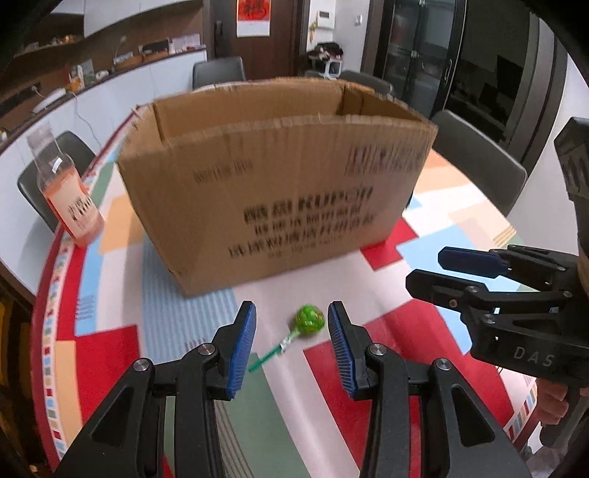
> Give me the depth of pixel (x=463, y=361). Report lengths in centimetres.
Looks like 16.6cm.
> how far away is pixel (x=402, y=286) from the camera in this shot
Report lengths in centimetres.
That's 22.5cm.
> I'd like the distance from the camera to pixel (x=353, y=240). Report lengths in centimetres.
Around 22.4cm.
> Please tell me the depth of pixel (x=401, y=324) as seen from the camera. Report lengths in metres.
0.197m.
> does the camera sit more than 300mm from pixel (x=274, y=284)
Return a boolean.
False
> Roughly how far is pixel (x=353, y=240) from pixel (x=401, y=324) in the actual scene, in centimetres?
Somewhere around 9.9cm.
